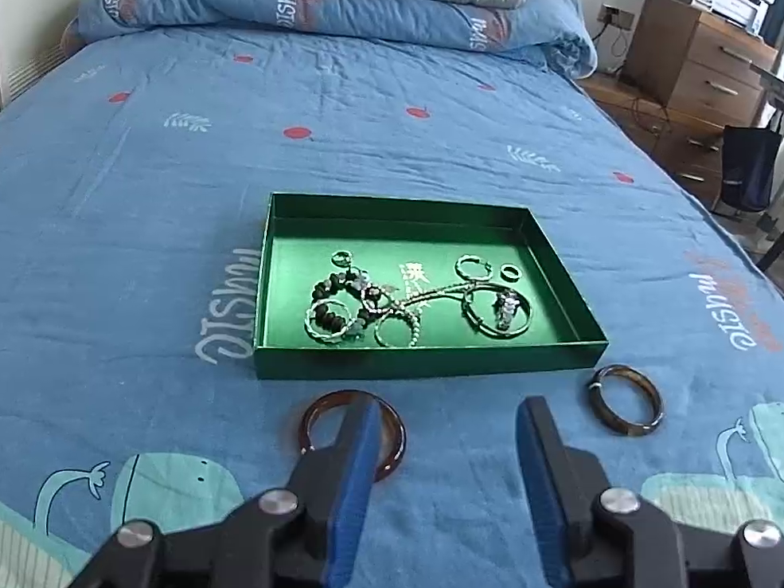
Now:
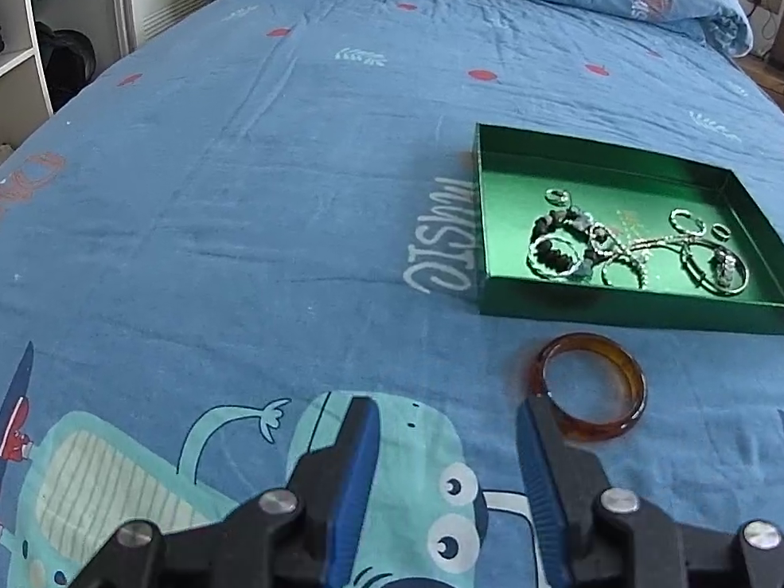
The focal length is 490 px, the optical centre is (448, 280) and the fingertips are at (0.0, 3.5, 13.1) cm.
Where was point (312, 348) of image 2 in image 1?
[122, 418]
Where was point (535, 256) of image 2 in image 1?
[312, 319]
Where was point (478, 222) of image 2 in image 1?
[260, 295]
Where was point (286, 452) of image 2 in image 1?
[109, 506]
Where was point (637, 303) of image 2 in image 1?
[404, 356]
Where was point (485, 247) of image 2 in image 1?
[265, 317]
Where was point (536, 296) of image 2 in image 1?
[306, 360]
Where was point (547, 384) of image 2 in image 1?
[311, 439]
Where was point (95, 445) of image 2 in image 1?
out of view
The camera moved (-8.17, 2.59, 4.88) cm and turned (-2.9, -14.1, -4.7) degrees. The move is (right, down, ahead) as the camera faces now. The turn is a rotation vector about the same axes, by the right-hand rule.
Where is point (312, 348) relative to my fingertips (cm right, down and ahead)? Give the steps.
In image 1: (122, 418)
Lens distortion: too large to triangulate
Depth ≈ 29.5 cm
Right of the camera ≈ -8.5 cm
Down from the camera ≈ 4.3 cm
Offset = (right, down, depth) - fingertips = (-8.5, 4.3, 29.5) - (0.0, 3.5, 13.1) = (-8.5, 0.8, 16.4) cm
If I closed now, would that point be between the fingertips? no
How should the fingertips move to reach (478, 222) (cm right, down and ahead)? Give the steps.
In image 1: (260, 295)
Lens distortion: too large to triangulate
Depth ≈ 37.8 cm
Right of the camera = (x - centre x) * depth / focal length = (478 - 448) * 37.8 / 490 = 2.3 cm
Down from the camera = (y - centre y) * depth / focal length = (222 - 280) * 37.8 / 490 = -4.5 cm
Offset = (right, down, depth) - fingertips = (2.3, -4.5, 37.8) - (0.0, 3.5, 13.1) = (2.3, -8.0, 24.7) cm
If I closed now, would that point be between the fingertips? no
